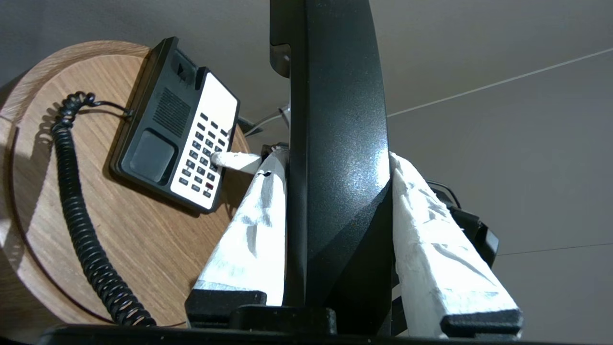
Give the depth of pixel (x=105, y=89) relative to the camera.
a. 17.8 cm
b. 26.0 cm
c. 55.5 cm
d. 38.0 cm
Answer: d.
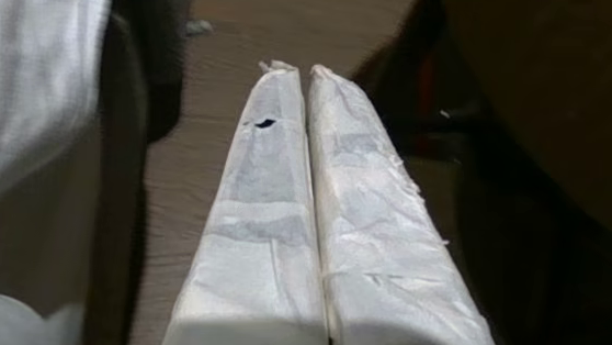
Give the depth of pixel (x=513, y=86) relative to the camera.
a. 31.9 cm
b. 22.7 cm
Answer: a.
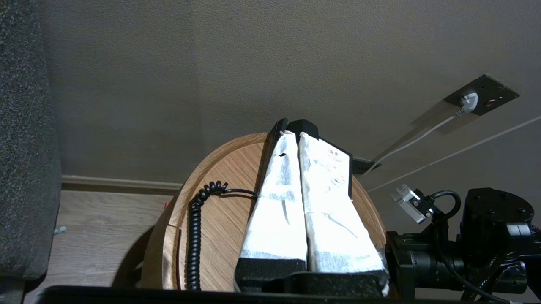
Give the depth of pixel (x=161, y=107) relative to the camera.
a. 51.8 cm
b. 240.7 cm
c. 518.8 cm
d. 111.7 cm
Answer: a.
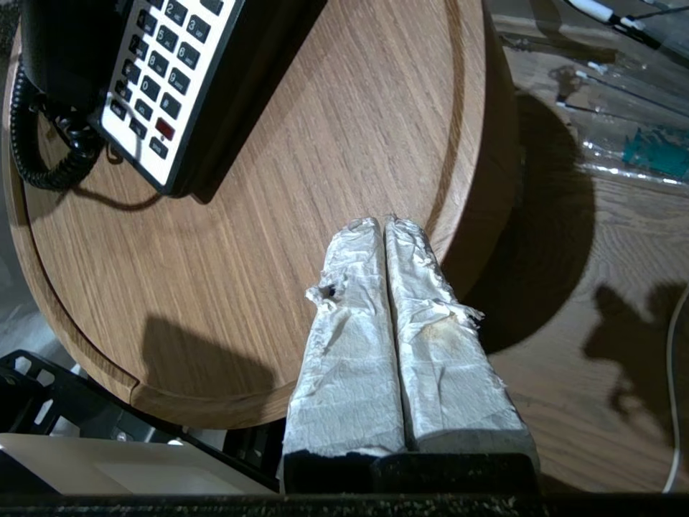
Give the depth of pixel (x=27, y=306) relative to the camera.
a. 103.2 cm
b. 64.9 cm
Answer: b.
